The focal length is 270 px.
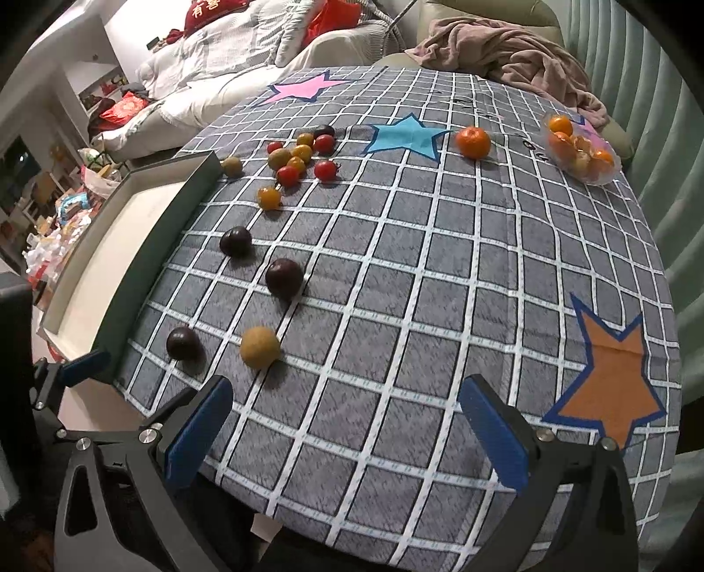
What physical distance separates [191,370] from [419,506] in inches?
6.99

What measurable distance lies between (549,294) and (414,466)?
0.15 m

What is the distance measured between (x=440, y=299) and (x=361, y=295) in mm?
54

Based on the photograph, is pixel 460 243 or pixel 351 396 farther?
pixel 460 243

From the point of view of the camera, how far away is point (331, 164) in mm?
237

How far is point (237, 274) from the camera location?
0.21 m

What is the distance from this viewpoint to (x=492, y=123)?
0.929 feet

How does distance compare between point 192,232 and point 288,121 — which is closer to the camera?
point 192,232

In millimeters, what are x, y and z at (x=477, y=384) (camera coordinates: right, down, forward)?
(53, 33, 95)

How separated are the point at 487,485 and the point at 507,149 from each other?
341 mm

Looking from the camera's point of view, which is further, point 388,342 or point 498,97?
point 498,97

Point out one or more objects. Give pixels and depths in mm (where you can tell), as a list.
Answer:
- empty white tray (132, 229): 273 mm
- pink blanket (506, 49)
- mandarin (472, 142): 224 mm
- tan round fruit (260, 346): 154 mm

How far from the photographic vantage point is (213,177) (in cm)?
28.1

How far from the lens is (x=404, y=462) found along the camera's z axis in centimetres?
13.0

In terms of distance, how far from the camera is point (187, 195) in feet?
0.81

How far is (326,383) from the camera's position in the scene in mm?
159

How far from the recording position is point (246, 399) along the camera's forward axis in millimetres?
159

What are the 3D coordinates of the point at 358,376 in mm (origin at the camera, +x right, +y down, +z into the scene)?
(8, 46, 159)
